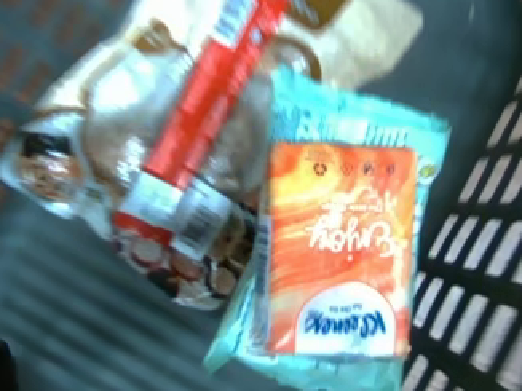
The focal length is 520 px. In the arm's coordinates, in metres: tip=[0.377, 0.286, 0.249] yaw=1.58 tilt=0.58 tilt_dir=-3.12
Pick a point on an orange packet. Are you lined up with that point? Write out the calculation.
Orange packet: pixel (344, 185)
Where the gripper would land: (277, 310)
Offset right in the image ≈ 0.022 m
Offset up in the image ≈ 0.044 m
Image right, in the arm's axes = (cos(yaw), sin(yaw)) = (cos(1.58), sin(1.58)) = (-0.009, 1.000)
Image up, in the arm's axes = (-sin(yaw), cos(yaw)) = (-1.000, -0.009)
Move = offset right × image right + offset up × image up = 0.022 × (-0.009, 1.000) + 0.044 × (-1.000, -0.009) = (-0.044, 0.022) m
Target = tip + move = (0.377, 0.286) + (-0.044, 0.022) = (0.333, 0.308) m
Length of the move = √((-0.044)² + 0.022²) = 0.049 m
Lined up (within 0.02 m)? 0.049 ≥ 0.02, so no
